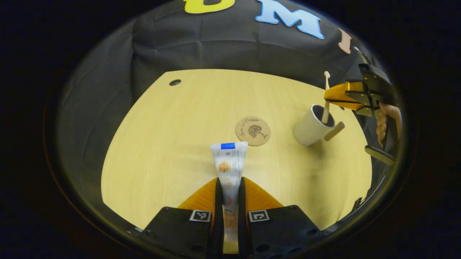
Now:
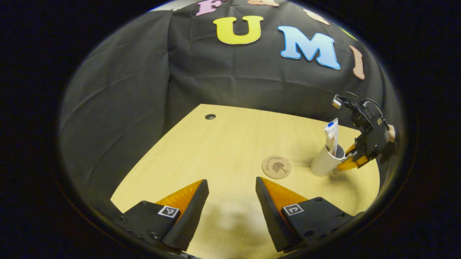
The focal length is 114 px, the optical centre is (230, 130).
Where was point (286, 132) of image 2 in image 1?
[262, 92]
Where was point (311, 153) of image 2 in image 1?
[293, 116]
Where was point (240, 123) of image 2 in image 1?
[207, 86]
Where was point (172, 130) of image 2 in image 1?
[136, 105]
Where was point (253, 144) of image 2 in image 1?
[223, 106]
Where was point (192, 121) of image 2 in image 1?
[156, 89]
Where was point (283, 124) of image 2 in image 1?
[258, 84]
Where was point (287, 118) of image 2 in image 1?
[262, 78]
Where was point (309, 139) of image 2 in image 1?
[290, 100]
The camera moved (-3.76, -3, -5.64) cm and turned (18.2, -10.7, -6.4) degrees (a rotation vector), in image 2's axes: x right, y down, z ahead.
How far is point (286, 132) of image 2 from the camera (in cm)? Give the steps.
Match in image 1: (262, 92)
Lens distortion: too large to triangulate
Depth by eye ≈ 48.8 cm
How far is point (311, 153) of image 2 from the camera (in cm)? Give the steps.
Match in image 1: (293, 116)
Lens distortion: too large to triangulate
Depth by eye ≈ 37.1 cm
